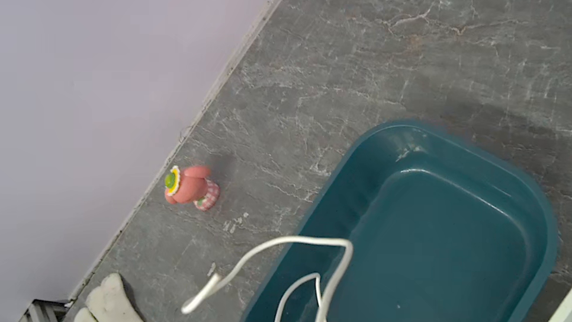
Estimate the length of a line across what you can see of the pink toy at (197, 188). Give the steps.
Real size ≈ 6.3 cm
Edge pixels: (165, 188), (219, 188)
Size in pixels = 219 − 165 = 54 px
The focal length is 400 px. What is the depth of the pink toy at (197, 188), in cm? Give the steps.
Depth = focal length × real size ÷ size in pixels = 400 × 6.3 ÷ 54 = 46.7 cm
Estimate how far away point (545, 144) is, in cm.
32.2
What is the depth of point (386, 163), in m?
0.358
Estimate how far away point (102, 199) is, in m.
0.574
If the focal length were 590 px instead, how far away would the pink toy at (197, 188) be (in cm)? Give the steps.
Depth = focal length × real size ÷ size in pixels = 590 × 6.3 ÷ 54 = 68.8 cm
